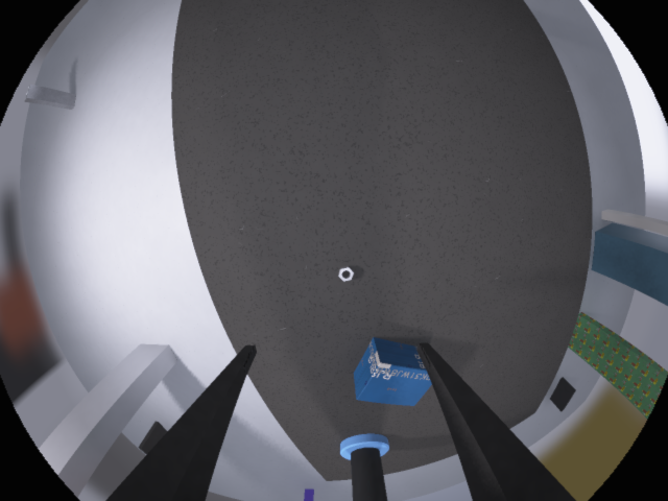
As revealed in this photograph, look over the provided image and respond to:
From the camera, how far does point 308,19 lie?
152 mm

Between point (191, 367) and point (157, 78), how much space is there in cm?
164.6

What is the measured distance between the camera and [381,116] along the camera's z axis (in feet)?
0.60

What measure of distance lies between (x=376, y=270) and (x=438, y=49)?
0.27 m

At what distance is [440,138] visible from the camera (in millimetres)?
187

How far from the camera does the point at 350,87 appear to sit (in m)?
0.18

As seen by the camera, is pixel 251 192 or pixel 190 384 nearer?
pixel 251 192

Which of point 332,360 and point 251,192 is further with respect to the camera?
point 332,360

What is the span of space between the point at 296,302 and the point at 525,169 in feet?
1.05

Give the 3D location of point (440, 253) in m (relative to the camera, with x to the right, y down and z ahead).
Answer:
(0.112, 0.003, 0.214)

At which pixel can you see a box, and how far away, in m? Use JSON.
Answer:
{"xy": [390, 374], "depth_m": 0.195}

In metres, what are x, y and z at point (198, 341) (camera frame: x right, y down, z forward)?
(-0.719, 0.486, 0.958)

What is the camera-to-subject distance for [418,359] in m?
0.21

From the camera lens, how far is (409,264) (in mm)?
217

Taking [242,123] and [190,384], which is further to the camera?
[190,384]

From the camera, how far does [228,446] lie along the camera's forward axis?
4.098 feet

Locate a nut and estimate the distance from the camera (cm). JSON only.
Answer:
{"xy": [348, 277], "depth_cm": 21.5}

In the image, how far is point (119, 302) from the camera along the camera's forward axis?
92.2cm

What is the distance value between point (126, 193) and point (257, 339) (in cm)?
120.2
